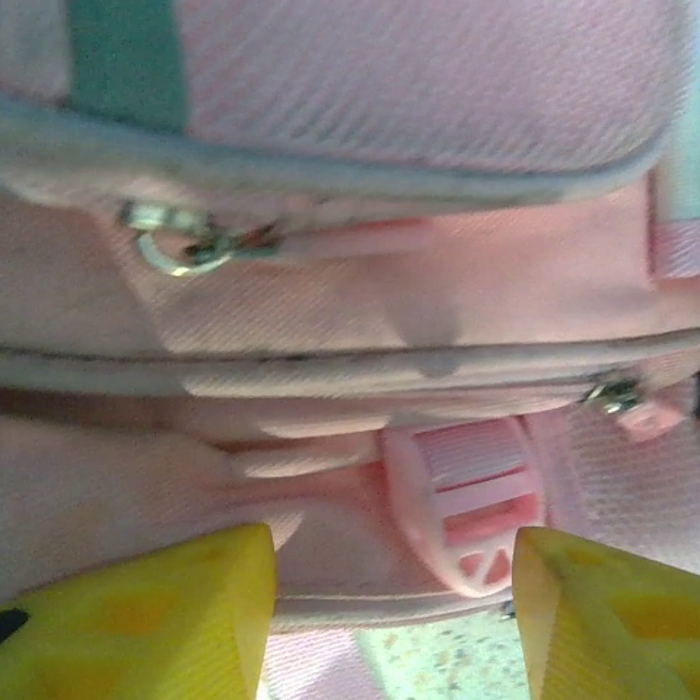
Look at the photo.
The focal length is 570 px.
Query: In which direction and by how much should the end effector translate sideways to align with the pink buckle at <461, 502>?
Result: right: 1.2 cm
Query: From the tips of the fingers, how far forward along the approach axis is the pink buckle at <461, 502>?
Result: approximately 1.0 cm
